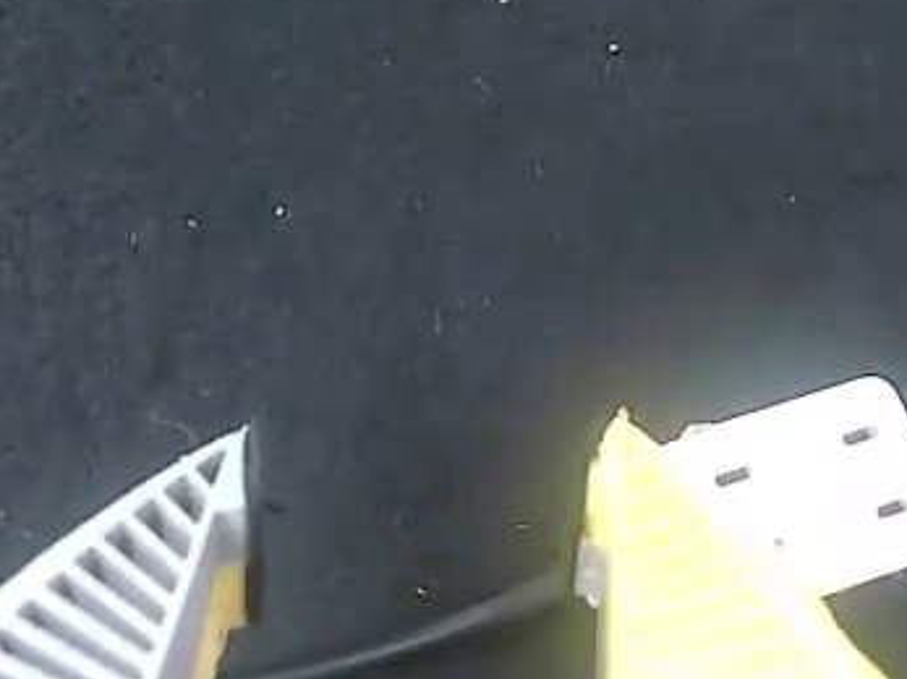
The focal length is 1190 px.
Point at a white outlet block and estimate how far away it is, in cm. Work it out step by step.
Position in the image: (811, 476)
Endpoints: (788, 401), (850, 585)
Span in pixels = √((850 - 788)² + (585 - 401)²) = 194 px
Physical span ≈ 2.9 cm
Depth = focal length · physical span / span in pixels = 1190 · 2.9 / 194 = 17.8 cm
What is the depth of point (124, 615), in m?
0.094
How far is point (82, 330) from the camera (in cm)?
19.7
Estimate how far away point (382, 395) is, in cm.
19.9
